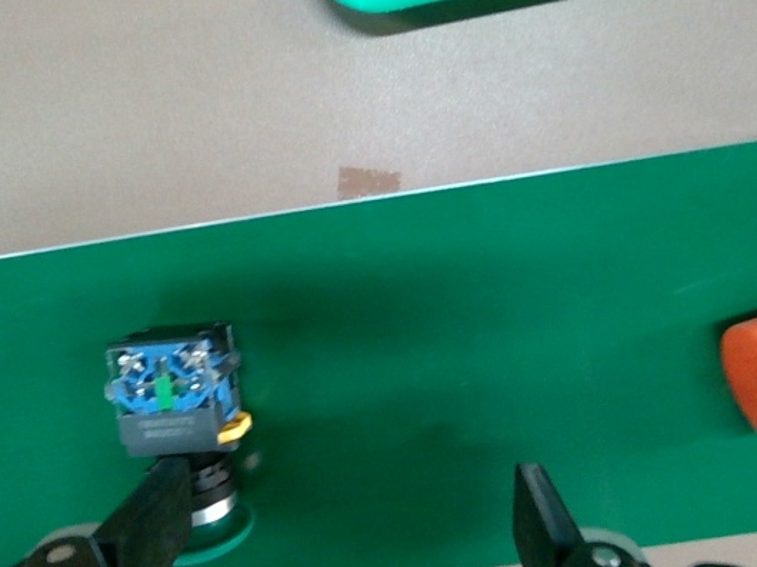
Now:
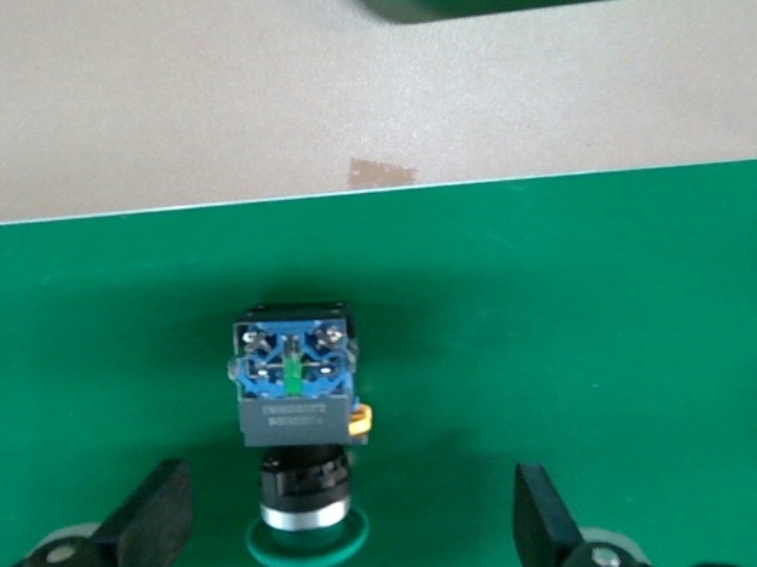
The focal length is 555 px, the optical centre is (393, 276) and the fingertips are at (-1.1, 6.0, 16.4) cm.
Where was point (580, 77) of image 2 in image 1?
[553, 74]
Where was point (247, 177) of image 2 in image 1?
[244, 191]
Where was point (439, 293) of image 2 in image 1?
[421, 294]
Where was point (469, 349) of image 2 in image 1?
[457, 345]
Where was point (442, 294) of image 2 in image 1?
[424, 295]
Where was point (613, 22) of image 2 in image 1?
[581, 18]
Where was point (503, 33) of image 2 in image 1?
[475, 37]
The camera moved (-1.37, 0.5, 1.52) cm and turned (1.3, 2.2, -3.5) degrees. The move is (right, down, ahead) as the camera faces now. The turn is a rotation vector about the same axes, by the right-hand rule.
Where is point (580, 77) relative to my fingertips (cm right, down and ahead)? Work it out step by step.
Match in image 1: (553, 74)
Lens distortion: small
Without the rotation = (553, 74) rotated by (-1.3, -2.2, 3.5) degrees = (540, 99)
Parallax in x = 540 - 580 = -40 px
Pixels from centre = 540 - 393 = 147 px
Depth = (focal length * move right - pixels from centre * move ahead) / parallax = (555 * (-1.37) - 147 * 1.52) / (-40) = (-760.35 - 223.44) / (-40) = -983.79 / (-40) = 24.6 cm
Right of the camera = (x - centre x) * depth / focal length = (580 - 393) * 24.6 / 555 = 8.3 cm
Down from the camera = (y - centre y) * depth / focal length = (77 - 276) * 24.6 / 555 = -8.8 cm
Offset = (right, down, depth) - fingertips = (8.3, -8.8, 24.6) - (-1.1, 6.0, 16.4) = (9.4, -14.8, 8.2) cm
Would the fingertips close on that exact spot? no
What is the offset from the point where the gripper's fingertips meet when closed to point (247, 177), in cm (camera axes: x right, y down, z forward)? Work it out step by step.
Match in image 1: (244, 191)
Lens distortion: small
Without the rotation = (244, 191) rotated by (-1.3, -2.2, 3.5) degrees = (227, 193)
Parallax in x = 227 - 247 = -20 px
Pixels from centre = 227 - 393 = -166 px
Depth = (focal length * move right - pixels from centre * move ahead) / parallax = (555 * (-1.37) - (-166) * 1.52) / (-20) = (-760.35 - (-252.32)) / (-20) = -508.03 / (-20) = 25.4 cm
Right of the camera = (x - centre x) * depth / focal length = (247 - 393) * 25.4 / 555 = -6.7 cm
Down from the camera = (y - centre y) * depth / focal length = (177 - 276) * 25.4 / 555 = -4.5 cm
Offset = (right, down, depth) - fingertips = (-6.7, -4.5, 25.4) - (-1.1, 6.0, 16.4) = (-5.6, -10.5, 9.0) cm
Would the fingertips close on that exact spot? no
